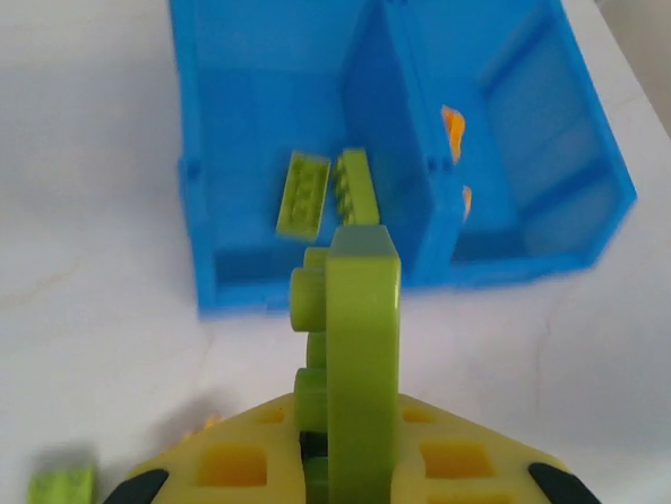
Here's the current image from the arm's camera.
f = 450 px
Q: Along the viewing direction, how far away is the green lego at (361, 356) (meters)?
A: 0.064 meters
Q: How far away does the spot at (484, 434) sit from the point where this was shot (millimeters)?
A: 72 millimeters
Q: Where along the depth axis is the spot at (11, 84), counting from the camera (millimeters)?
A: 339 millimeters
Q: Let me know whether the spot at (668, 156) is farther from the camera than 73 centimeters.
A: no
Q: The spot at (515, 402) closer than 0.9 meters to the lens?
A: yes
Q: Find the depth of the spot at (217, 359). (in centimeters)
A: 31.3 centimeters
